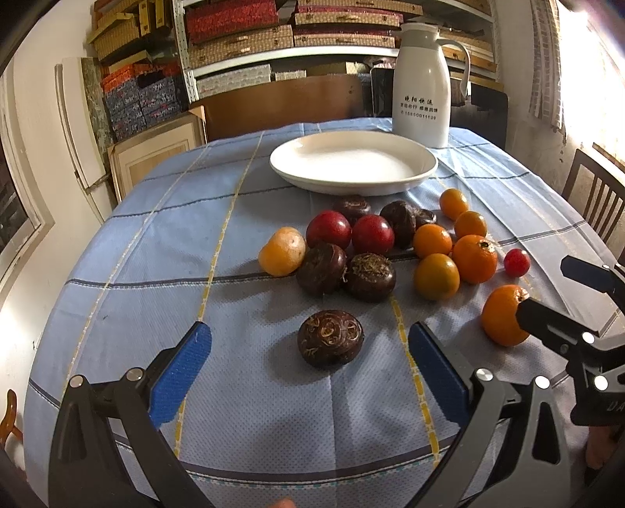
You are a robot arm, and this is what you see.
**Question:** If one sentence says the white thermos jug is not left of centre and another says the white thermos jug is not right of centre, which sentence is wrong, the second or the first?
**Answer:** the second

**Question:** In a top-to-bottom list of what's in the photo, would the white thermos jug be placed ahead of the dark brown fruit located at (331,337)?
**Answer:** yes

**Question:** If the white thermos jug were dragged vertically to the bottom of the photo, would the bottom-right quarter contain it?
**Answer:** yes

